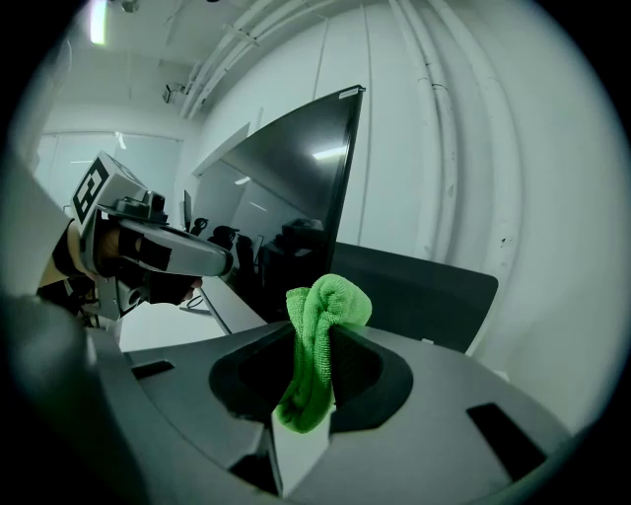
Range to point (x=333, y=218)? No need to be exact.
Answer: 125 millimeters
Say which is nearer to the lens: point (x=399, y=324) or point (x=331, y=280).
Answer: point (x=331, y=280)
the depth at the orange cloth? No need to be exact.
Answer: I'd need a view that shows the orange cloth, and this one doesn't.
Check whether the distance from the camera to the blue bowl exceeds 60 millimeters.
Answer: I'd need a view that shows the blue bowl, and this one doesn't.
